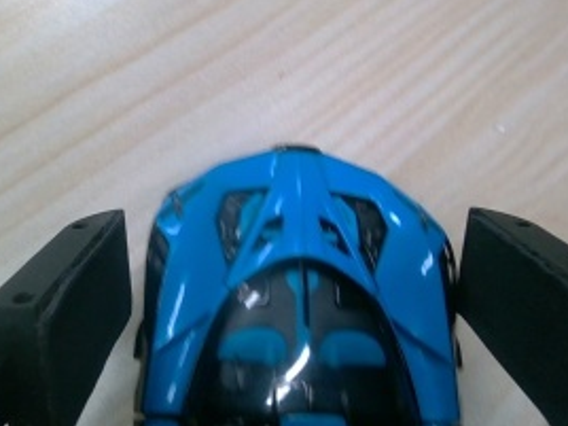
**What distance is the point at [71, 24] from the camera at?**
136 mm

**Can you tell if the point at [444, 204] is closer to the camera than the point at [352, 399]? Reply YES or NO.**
NO

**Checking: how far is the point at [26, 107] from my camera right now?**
126 mm

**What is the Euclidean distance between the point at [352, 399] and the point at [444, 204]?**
78 mm

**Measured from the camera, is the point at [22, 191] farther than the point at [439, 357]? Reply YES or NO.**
YES

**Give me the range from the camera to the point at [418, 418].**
75 mm

